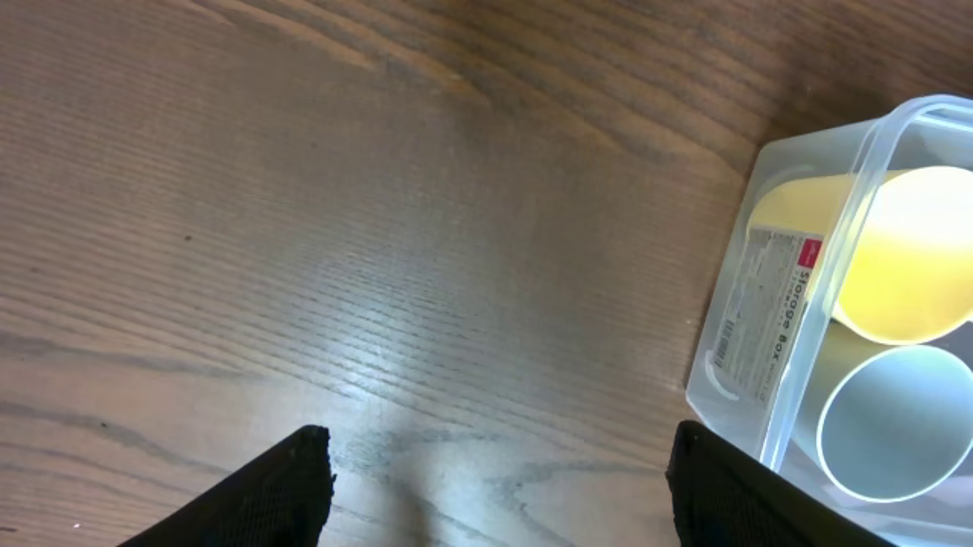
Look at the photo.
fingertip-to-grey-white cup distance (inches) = 10.2
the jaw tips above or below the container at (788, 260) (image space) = below
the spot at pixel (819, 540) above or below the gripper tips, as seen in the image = below
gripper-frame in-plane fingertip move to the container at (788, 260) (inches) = 5.3 right, 0.8 down
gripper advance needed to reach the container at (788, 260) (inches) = 5.2
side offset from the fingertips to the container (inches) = 5.3 right
